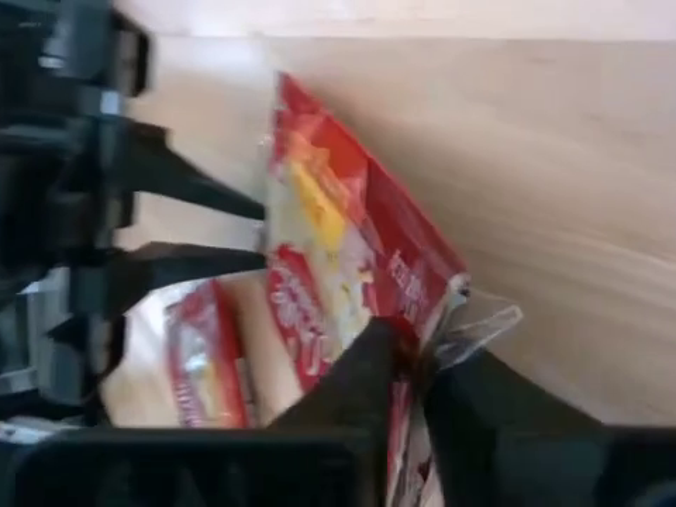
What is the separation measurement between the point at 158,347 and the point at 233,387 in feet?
0.532

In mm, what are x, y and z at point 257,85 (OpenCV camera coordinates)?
(-43, -88, 242)

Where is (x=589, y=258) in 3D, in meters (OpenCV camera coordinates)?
(0.066, 0.001, 0.116)

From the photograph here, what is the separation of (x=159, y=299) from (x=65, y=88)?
0.220m

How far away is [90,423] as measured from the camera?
1.802 ft

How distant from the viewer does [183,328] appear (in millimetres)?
304

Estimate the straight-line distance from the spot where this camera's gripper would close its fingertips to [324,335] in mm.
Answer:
63

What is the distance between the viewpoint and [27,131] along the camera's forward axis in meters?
0.186

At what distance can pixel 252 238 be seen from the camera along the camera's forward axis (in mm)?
254

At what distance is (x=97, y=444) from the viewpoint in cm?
3.5

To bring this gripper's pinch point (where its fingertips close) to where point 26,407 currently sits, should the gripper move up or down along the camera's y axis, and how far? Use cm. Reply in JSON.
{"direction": "down", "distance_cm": 15.7}

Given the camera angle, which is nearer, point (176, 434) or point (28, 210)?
point (176, 434)

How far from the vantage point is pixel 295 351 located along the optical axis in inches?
7.56

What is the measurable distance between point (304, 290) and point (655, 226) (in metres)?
0.120

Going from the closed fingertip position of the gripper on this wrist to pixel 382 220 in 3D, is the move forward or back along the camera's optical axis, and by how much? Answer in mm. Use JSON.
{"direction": "forward", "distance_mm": 24}

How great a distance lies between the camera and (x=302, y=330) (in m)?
0.184

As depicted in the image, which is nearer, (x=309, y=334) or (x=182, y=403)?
(x=309, y=334)

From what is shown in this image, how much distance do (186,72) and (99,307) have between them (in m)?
0.181

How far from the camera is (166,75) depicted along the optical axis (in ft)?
1.120

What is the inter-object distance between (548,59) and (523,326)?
0.245 feet

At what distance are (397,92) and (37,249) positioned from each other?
0.508 feet

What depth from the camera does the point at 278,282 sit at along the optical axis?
8.12 inches

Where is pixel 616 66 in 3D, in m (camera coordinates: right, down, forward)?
(0.068, -0.046, 0.109)

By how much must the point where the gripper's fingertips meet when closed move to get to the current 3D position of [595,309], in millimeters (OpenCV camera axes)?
(52, -5, 7)

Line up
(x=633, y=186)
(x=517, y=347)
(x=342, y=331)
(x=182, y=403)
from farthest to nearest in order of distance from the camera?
(x=182, y=403) > (x=342, y=331) > (x=517, y=347) > (x=633, y=186)

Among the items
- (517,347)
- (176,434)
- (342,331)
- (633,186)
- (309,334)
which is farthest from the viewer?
(309,334)

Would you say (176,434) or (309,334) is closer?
(176,434)
